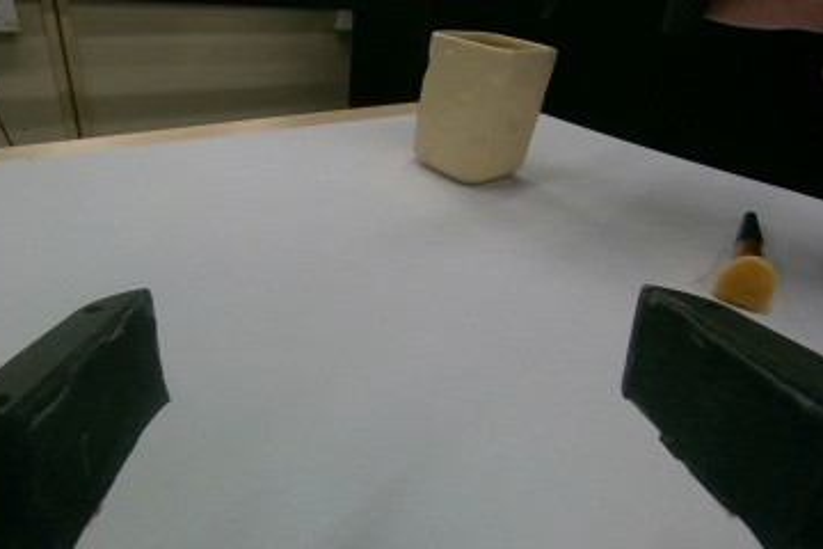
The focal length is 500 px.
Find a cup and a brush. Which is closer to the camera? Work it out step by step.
Cup: at (490, 69), depth ≈ 36.6 cm
Brush: at (744, 287), depth ≈ 29.9 cm
Comparison: 29.9 < 36.6
Answer: brush
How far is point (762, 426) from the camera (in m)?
0.065
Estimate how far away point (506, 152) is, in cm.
41.1
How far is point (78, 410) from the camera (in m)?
0.066
